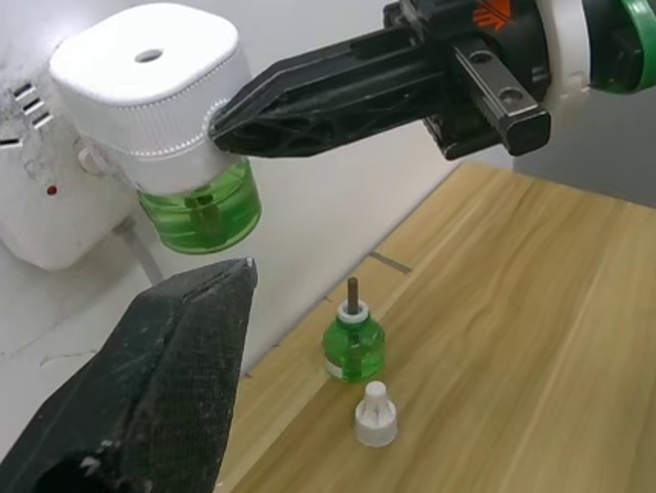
The white cap is roughly 27 millimeters across.
Of the white cap and the green liquid bottle, the one sitting further away is the white cap.
